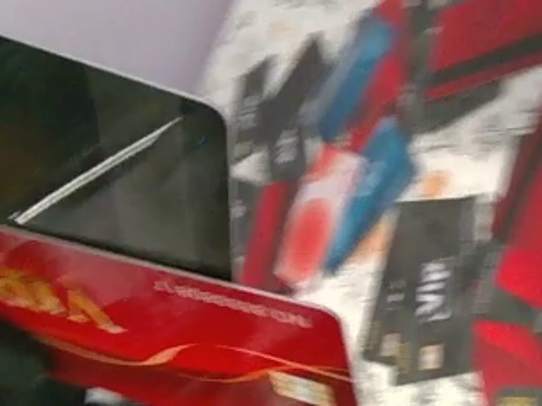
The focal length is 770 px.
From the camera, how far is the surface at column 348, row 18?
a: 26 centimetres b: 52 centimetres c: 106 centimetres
b
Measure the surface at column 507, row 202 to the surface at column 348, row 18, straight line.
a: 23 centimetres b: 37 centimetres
a
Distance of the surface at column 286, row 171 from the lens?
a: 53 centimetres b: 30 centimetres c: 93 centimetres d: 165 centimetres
a
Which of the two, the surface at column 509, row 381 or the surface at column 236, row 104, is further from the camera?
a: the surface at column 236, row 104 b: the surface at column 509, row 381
a
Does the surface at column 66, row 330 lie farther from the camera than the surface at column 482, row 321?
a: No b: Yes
a
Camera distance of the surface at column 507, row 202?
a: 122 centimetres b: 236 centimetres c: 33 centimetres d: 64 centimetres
c
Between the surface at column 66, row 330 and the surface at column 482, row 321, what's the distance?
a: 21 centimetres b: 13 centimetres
a
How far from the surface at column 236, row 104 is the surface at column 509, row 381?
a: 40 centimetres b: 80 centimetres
a
